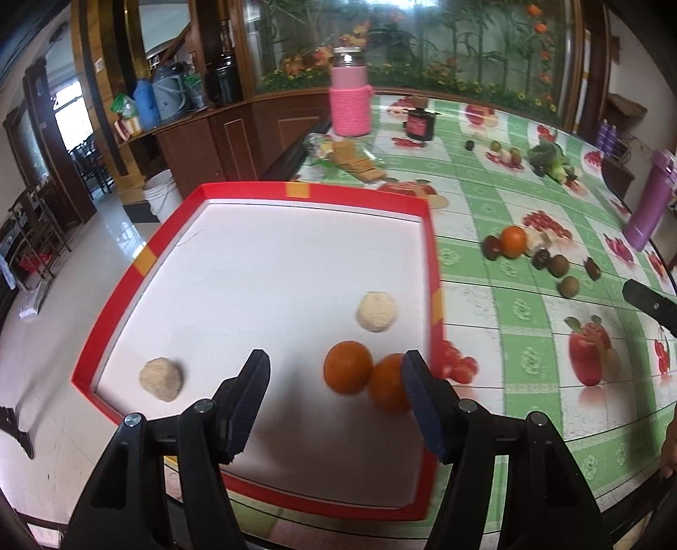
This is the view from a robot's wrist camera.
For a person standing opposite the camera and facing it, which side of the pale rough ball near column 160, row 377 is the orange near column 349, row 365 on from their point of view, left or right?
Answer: Left
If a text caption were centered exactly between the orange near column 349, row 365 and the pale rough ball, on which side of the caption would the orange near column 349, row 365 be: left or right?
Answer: Right
